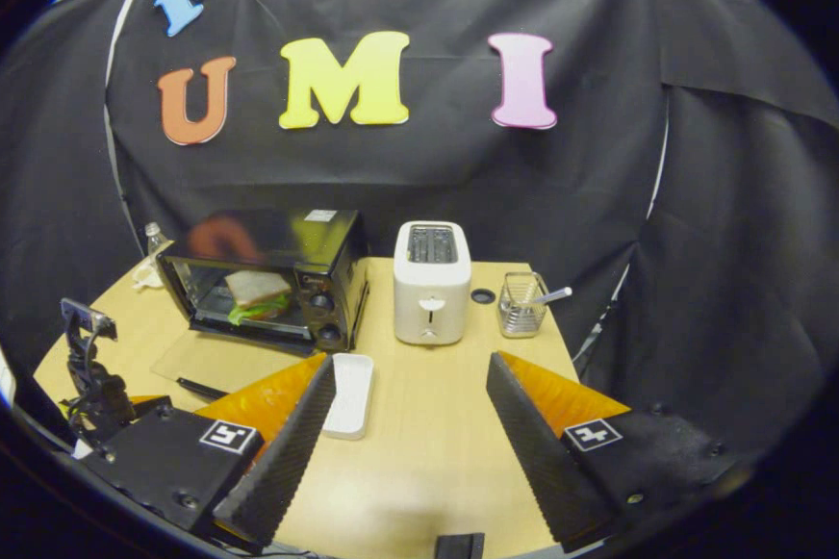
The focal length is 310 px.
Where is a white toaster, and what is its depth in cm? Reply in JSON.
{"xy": [431, 245], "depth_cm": 52.4}
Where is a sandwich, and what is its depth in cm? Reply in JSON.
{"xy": [261, 289], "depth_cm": 50.0}
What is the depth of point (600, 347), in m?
0.859
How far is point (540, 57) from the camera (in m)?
0.588
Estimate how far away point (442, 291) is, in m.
0.444
